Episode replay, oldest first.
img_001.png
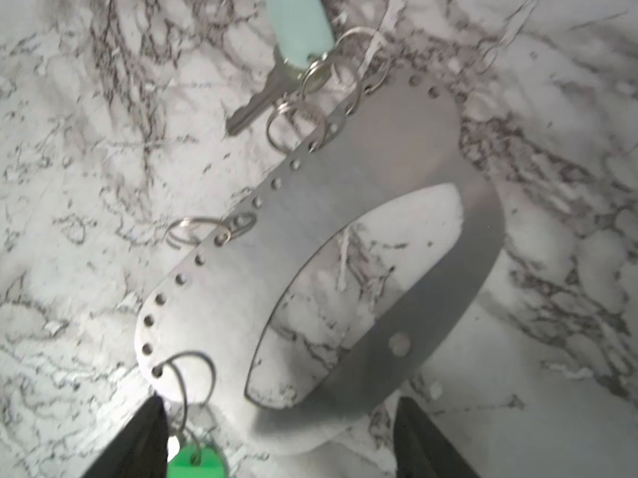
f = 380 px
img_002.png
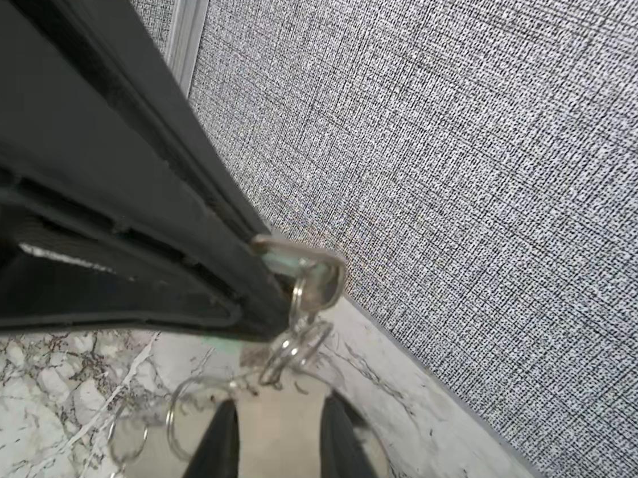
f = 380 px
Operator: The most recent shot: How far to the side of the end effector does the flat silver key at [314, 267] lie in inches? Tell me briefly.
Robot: Probably 0.3 inches right.
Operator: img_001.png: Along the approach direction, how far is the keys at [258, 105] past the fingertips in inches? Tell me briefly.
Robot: Approx. 3.8 inches.
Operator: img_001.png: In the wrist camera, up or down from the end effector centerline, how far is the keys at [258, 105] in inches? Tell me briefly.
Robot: That's 2.0 inches up, gripper frame.
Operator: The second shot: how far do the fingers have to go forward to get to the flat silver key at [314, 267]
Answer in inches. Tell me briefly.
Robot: I'd say 0.3 inches.
